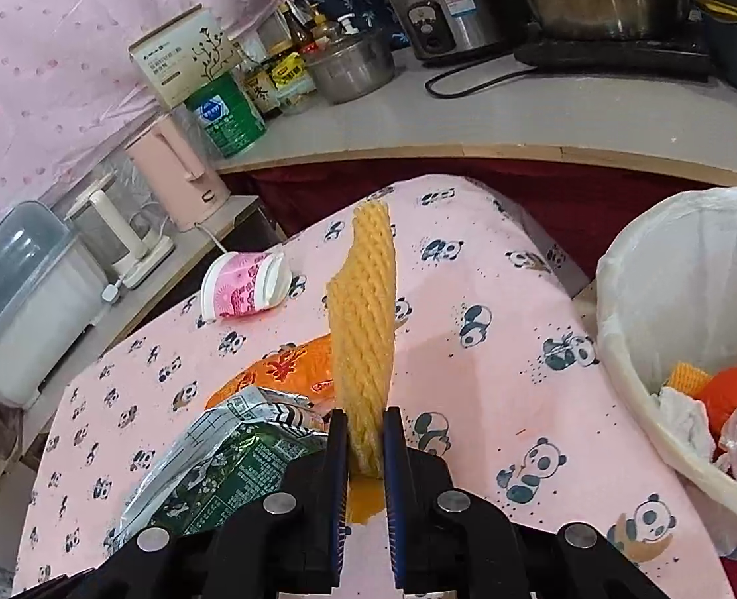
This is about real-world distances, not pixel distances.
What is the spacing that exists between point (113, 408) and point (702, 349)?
664 mm

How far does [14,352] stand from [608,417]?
36.30 inches

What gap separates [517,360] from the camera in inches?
9.12

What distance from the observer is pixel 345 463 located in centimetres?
9.3

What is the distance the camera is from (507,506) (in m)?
0.175

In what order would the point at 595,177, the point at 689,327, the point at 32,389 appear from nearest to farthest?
the point at 689,327 < the point at 595,177 < the point at 32,389

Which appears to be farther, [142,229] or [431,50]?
[142,229]

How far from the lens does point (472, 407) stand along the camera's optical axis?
226 millimetres

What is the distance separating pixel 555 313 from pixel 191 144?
74.3 cm

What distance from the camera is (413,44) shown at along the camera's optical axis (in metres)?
0.680

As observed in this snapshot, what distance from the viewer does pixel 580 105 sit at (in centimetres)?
37.4

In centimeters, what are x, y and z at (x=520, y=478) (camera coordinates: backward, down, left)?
(-18.1, 8.8, -7.6)

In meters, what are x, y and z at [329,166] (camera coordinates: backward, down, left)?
(-0.670, -0.225, 0.065)

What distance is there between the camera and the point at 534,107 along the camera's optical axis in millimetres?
408

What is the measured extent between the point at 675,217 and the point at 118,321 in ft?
2.711

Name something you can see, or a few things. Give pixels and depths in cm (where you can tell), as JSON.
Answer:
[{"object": "carton", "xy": [225, 452]}, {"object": "white plastic bag", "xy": [662, 247], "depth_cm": 25.0}, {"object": "yellow foam fruit net", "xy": [363, 314]}, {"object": "worktop", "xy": [494, 381], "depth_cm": 23.0}]

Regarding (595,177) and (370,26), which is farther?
(370,26)

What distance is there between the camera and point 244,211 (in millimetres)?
758
